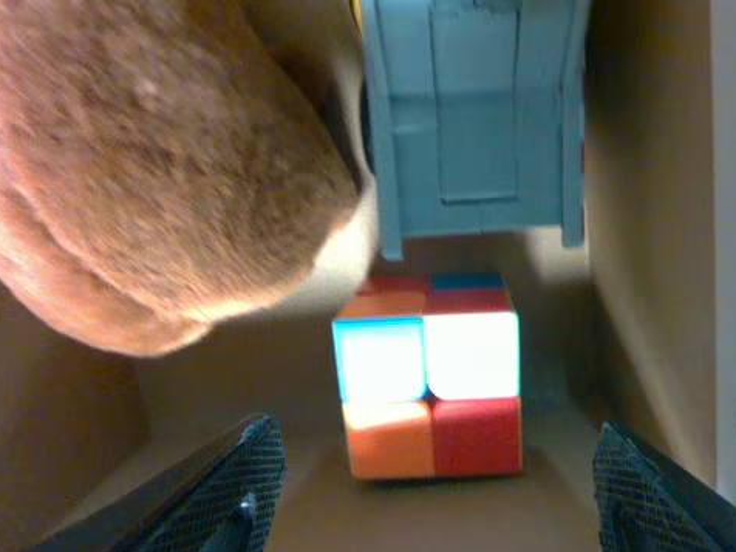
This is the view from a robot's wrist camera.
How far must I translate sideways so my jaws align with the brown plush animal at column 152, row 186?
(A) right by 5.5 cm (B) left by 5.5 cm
B
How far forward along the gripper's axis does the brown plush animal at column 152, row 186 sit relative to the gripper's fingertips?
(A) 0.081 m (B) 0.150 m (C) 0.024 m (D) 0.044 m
C
